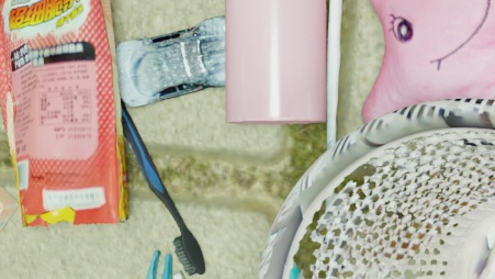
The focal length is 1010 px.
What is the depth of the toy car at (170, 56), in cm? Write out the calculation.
Endpoints: (118, 76), (225, 50)
Physical size ~ 7.7 cm
Apparent size = sqrt((225 - 118)**2 + (76 - 50)**2) = 110 px
Distance = focal length * physical size / apparent size = 1010 * 7.7 / 110 = 70.7 cm
